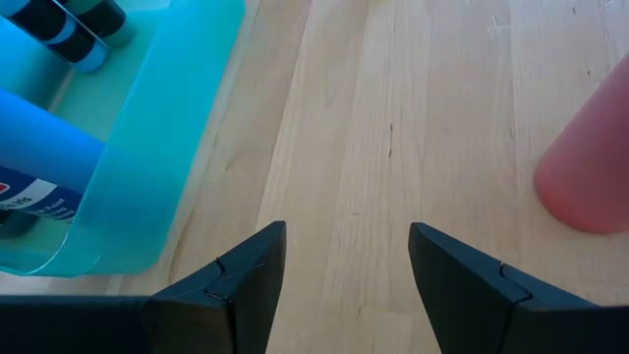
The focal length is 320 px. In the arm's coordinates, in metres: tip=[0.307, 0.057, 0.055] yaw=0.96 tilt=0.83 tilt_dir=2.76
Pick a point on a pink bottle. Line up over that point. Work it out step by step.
Pink bottle: pixel (582, 172)
Going straight down, the gripper lands at: (367, 269)
Offset right in the image: about 0.089 m
Offset up in the image: about 0.026 m
Image right, in the arm's axes = (cos(yaw), sin(yaw)) = (cos(0.96), sin(0.96)) = (0.574, 0.819)
Image up, in the arm's axes = (-sin(yaw), cos(yaw)) = (-0.819, 0.574)
Move = offset right * image right + offset up * image up = 0.089 * (0.574, 0.819) + 0.026 * (-0.819, 0.574) = (0.030, 0.088) m
Target = tip + move = (0.307, 0.057) + (0.030, 0.088) = (0.337, 0.145) m
Length of the move = sqrt(0.030^2 + 0.088^2) = 0.093 m
Lined up before moving (within 0.02 m)? 0.093 >= 0.02, so no
